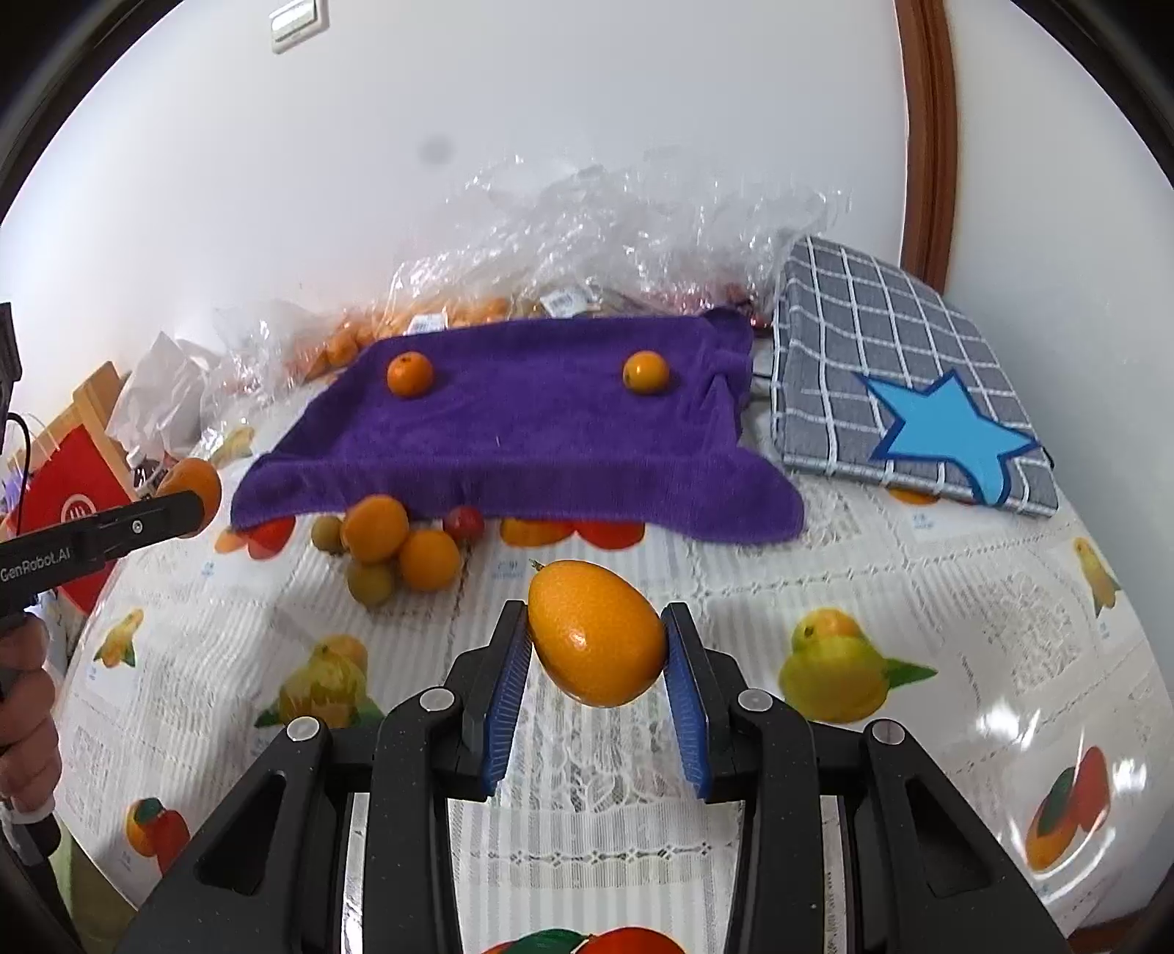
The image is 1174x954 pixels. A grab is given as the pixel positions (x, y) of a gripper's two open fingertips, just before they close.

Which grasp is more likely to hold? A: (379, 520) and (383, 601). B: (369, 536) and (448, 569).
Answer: A

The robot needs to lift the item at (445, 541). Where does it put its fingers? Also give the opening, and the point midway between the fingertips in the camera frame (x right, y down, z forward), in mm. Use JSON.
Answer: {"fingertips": [[342, 602], [444, 518]], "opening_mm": 73, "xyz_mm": [-107, 32, 220]}

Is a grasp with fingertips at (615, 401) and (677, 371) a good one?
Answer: Yes

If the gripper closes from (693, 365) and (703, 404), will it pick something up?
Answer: No

